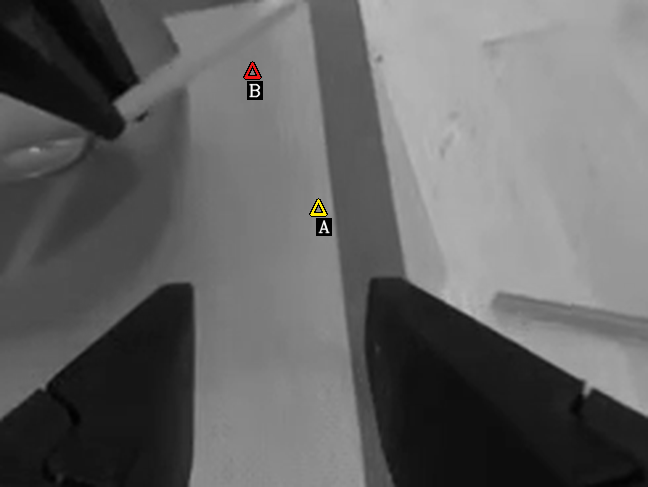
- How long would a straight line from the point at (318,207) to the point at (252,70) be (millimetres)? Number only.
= 93
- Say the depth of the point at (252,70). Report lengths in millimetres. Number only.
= 418
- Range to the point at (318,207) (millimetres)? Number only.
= 365
